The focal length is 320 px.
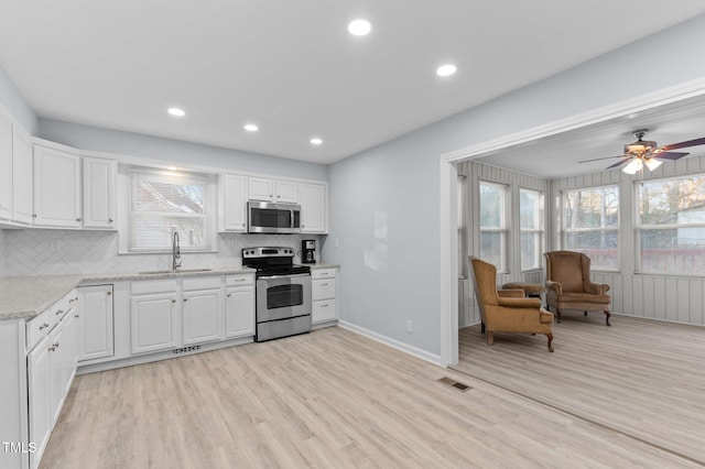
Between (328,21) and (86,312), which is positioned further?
(86,312)

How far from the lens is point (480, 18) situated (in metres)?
1.87

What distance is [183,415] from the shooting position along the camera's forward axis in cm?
242

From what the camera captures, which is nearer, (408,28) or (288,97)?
(408,28)

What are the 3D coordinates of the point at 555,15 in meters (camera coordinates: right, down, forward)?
(1.16, -1.25, 1.85)

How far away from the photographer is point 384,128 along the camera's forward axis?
367 centimetres

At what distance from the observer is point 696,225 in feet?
16.0

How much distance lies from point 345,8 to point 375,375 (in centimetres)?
294

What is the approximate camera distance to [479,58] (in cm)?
229

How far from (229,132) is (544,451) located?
4.06m

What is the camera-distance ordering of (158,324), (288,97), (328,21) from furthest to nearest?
(158,324)
(288,97)
(328,21)

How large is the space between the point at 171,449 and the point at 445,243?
2763mm

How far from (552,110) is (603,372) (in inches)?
101

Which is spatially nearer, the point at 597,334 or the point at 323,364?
the point at 323,364

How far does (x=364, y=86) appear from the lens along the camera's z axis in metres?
2.70

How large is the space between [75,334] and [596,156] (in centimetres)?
678

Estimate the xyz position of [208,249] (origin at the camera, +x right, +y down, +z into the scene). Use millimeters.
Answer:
(-1938, 200, 4367)

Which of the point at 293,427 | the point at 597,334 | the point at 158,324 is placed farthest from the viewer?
the point at 597,334

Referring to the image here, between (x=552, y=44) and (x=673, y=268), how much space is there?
5.17m

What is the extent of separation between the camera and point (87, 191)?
3.39 metres

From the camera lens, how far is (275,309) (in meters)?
4.30

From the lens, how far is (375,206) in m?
4.30

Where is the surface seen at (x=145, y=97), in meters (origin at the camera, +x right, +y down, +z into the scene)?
(-1.82, -1.21, 2.86)
